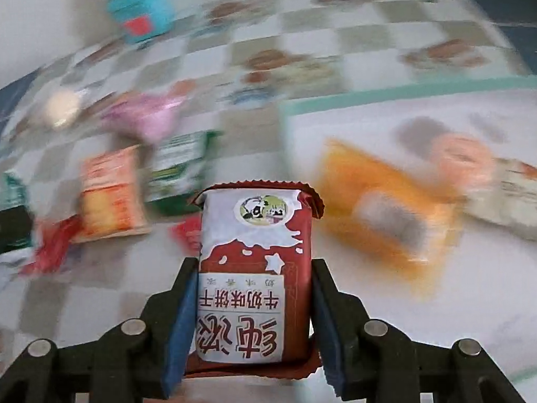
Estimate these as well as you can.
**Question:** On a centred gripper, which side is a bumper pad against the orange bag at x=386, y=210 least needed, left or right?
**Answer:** Left

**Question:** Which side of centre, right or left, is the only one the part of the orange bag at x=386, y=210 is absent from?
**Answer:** Left

